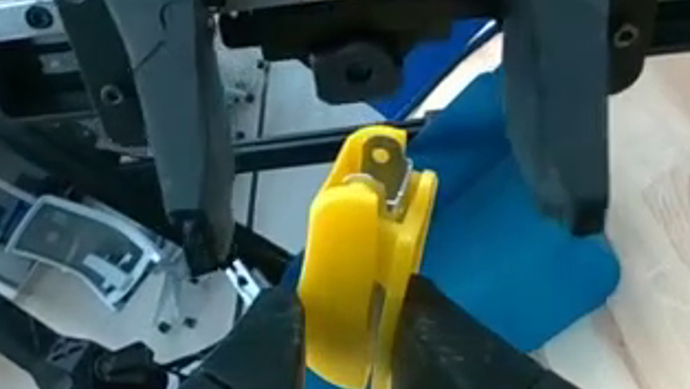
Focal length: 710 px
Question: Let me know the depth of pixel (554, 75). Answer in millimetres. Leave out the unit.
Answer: 110

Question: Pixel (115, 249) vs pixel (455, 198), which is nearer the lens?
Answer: pixel (455, 198)

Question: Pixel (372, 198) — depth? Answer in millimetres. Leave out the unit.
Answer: 93

